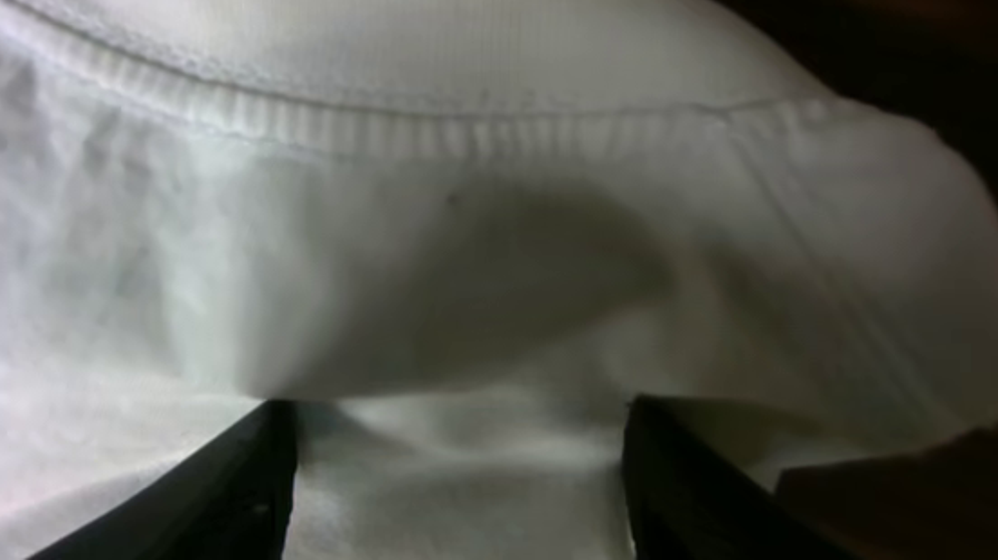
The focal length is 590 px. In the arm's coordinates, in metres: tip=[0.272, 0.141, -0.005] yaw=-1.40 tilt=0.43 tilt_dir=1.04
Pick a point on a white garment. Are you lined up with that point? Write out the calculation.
White garment: at (463, 205)
Going straight down, the gripper lands at: (463, 447)
Error right in the image ≈ 0.000 m
Error up in the image ≈ 0.039 m
Image right, in the arm's axes = (cos(yaw), sin(yaw)) = (cos(-1.40), sin(-1.40)) = (0.170, -0.985)
Image up, in the arm's axes = (-sin(yaw), cos(yaw)) = (0.985, 0.170)
Move = error right × image right + error up × image up = 0.000 × (0.170, -0.985) + 0.039 × (0.985, 0.170) = (0.038, 0.007) m
Target = tip + move = (0.272, 0.141) + (0.038, 0.007) = (0.310, 0.148) m
Length of the move = √(0.038² + 0.007²) = 0.039 m
Lined up (within 0.02 m)? 0.039 ≥ 0.02, so no
